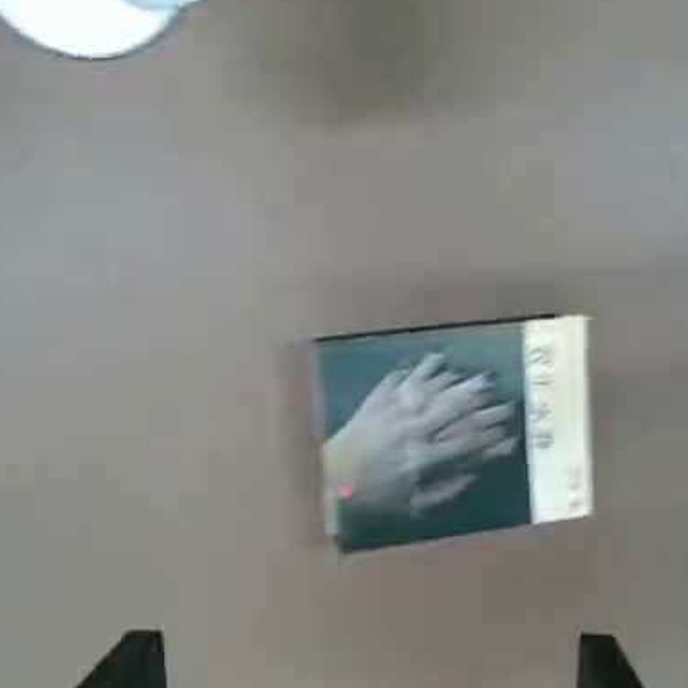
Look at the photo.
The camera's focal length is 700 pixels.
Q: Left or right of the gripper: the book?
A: right
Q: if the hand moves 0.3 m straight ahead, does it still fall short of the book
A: Yes.
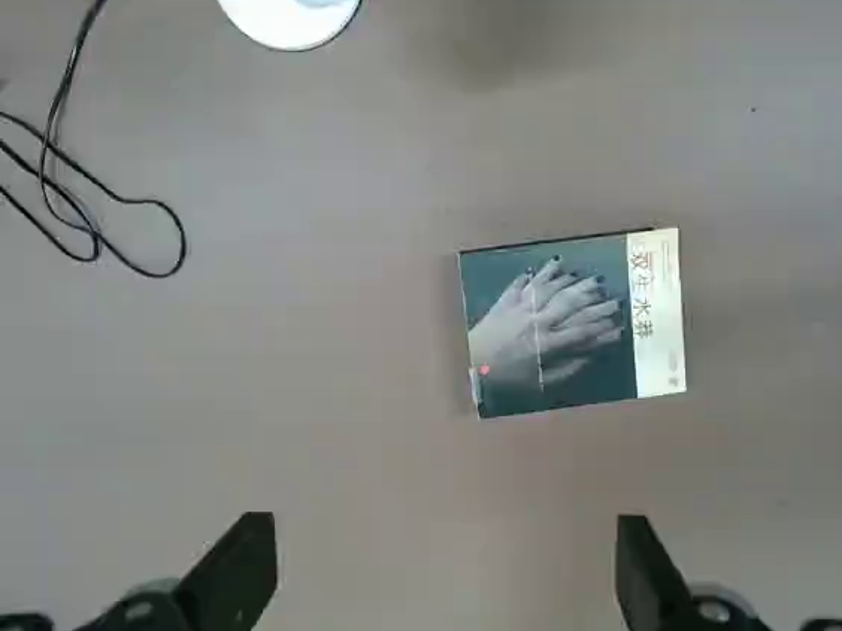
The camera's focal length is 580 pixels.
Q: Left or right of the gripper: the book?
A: right
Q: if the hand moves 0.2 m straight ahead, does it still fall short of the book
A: Yes.
